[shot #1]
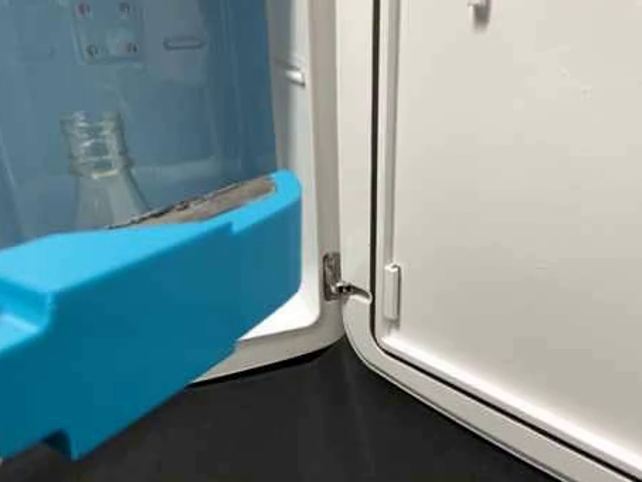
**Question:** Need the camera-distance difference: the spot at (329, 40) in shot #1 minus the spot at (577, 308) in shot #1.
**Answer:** approx. 6.7 centimetres

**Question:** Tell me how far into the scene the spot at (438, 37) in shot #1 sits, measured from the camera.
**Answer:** approx. 29.5 centimetres

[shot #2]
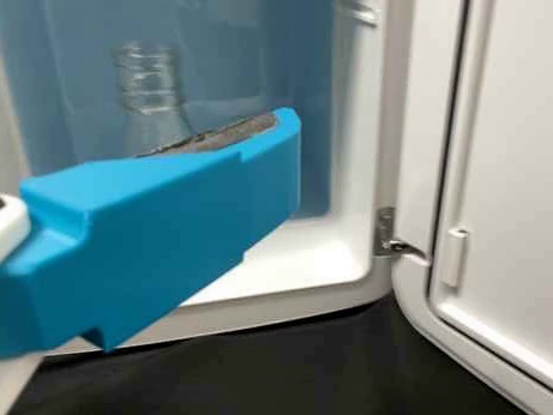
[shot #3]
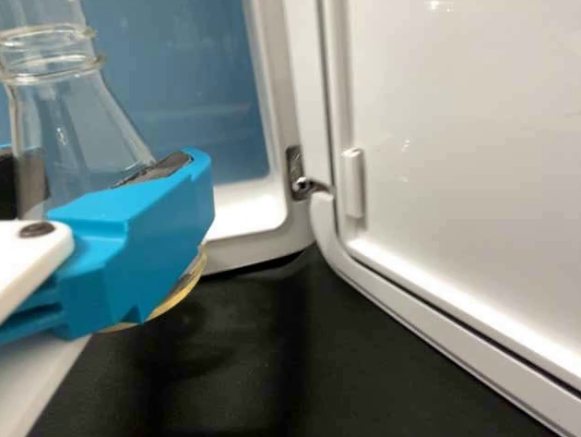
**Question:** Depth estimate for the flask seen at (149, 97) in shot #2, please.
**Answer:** approx. 30.4 centimetres

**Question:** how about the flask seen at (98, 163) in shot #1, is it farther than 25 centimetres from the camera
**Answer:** yes

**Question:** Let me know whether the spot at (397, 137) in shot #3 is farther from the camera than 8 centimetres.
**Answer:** yes

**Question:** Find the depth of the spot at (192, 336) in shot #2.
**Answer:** approx. 32.9 centimetres

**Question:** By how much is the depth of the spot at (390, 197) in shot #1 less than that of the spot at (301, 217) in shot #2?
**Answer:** 5.3 centimetres

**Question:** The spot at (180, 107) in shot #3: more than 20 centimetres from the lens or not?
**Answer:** yes

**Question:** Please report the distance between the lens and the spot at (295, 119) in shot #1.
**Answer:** approx. 38.6 centimetres

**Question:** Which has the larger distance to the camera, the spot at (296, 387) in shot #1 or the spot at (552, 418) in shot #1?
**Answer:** the spot at (296, 387) in shot #1

